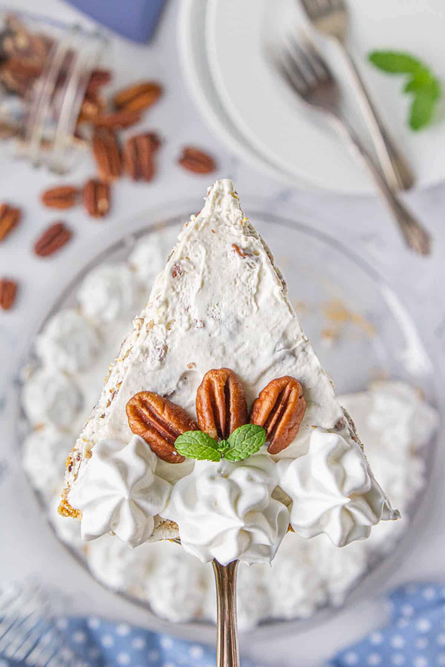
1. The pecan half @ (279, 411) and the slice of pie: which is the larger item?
slice of pie
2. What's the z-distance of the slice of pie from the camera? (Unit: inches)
14.7
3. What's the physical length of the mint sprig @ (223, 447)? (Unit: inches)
1.3
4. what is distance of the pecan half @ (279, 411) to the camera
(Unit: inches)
14.3
